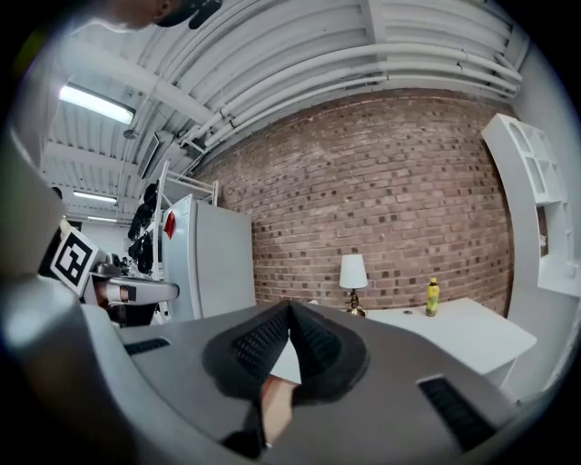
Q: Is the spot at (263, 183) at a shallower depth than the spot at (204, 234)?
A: no
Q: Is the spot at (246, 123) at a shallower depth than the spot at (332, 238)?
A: no
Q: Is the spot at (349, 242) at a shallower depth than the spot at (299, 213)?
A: yes
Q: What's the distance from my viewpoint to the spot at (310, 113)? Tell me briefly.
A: Depth: 108.7 cm.
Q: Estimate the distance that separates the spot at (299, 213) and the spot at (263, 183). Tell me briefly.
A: Approximately 47.3 cm.
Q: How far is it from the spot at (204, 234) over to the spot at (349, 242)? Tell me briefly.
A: 91.5 cm or so.
